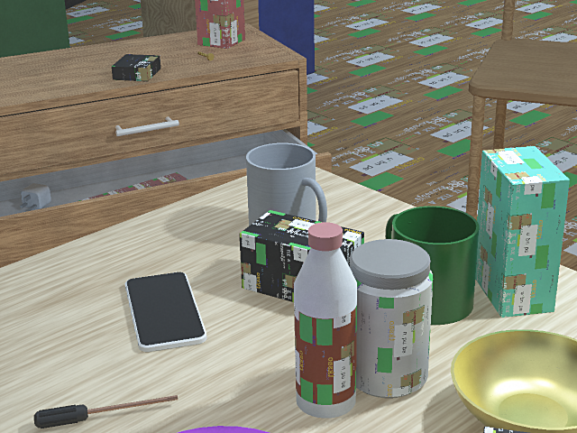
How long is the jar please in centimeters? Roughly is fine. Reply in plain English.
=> I make the jar about 15 centimeters.
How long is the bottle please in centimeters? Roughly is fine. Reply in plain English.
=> I make the bottle about 19 centimeters.
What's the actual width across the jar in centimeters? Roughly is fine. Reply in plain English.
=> About 7 centimeters across.
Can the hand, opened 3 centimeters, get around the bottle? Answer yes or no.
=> No.
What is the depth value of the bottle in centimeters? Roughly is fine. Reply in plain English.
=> Somewhere near 87 centimeters.
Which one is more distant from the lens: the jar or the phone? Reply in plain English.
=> the phone
